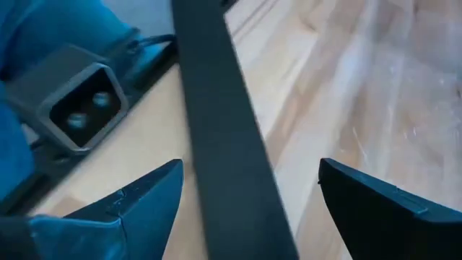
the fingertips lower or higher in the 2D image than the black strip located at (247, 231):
higher
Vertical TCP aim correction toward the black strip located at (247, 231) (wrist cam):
down
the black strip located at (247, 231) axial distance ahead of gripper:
1.3 centimetres
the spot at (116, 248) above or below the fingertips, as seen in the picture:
below
